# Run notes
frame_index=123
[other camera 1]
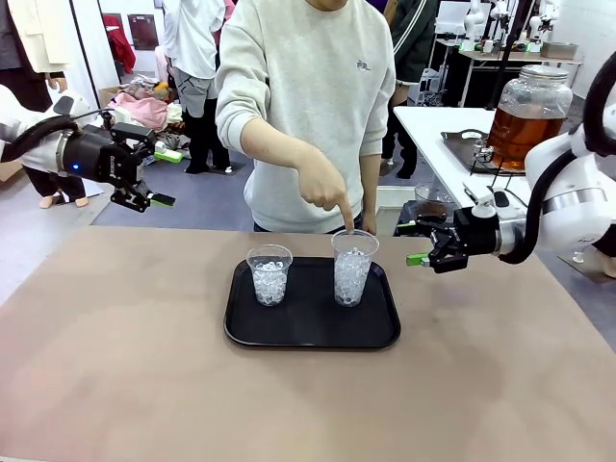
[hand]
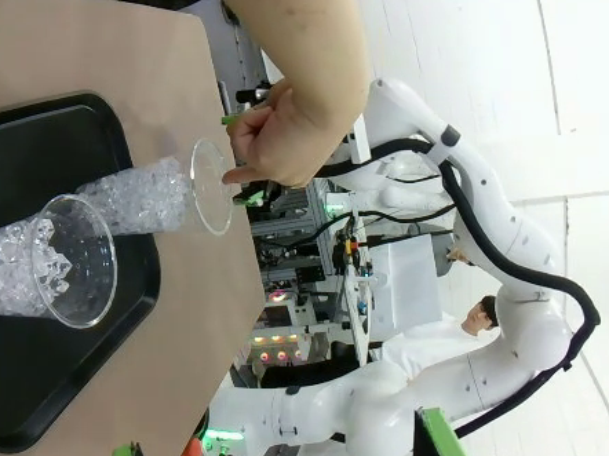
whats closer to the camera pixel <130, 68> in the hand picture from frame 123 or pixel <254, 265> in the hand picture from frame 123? Checking pixel <130, 68> in the hand picture from frame 123 against pixel <254, 265> in the hand picture from frame 123, the one with less depth is pixel <130, 68> in the hand picture from frame 123.
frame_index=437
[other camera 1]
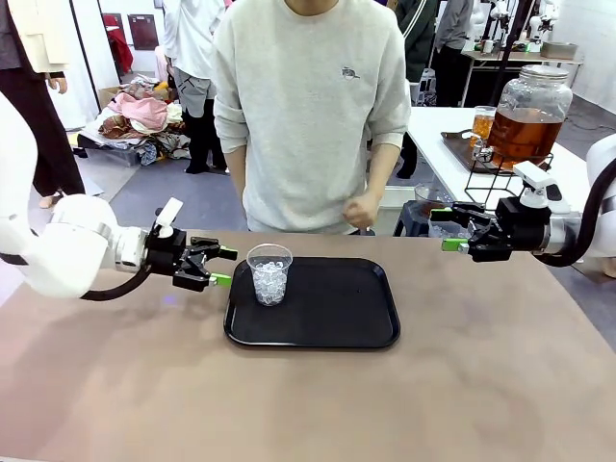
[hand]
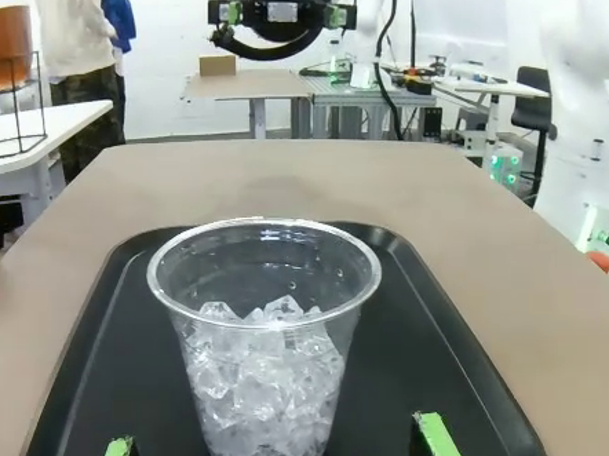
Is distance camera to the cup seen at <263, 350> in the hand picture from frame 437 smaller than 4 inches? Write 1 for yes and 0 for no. 0
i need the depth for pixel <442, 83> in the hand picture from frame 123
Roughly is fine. From the lens, pixel <442, 83> in the hand picture from frame 123 is about 158 inches away.
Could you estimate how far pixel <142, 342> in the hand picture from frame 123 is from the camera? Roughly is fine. Pixel <142, 342> in the hand picture from frame 123 sits 22 inches from the camera.
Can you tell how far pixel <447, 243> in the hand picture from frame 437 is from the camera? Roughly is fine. The camera depth at pixel <447, 243> in the hand picture from frame 437 is 19 inches.
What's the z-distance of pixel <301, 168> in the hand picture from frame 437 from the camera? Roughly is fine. From where the picture was taken, pixel <301, 168> in the hand picture from frame 437 is about 27 inches away.
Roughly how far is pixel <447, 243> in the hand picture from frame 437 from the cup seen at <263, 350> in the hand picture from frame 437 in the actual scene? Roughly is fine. The straight-line distance between pixel <447, 243> in the hand picture from frame 437 and the cup seen at <263, 350> in the hand picture from frame 437 is 14 inches.
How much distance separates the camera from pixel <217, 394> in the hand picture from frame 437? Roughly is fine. The distance between the camera and pixel <217, 394> in the hand picture from frame 437 comes out to 7 inches.
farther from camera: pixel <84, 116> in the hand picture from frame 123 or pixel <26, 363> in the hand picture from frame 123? Checking pixel <84, 116> in the hand picture from frame 123 against pixel <26, 363> in the hand picture from frame 123, the farther from the camera turns out to be pixel <84, 116> in the hand picture from frame 123.
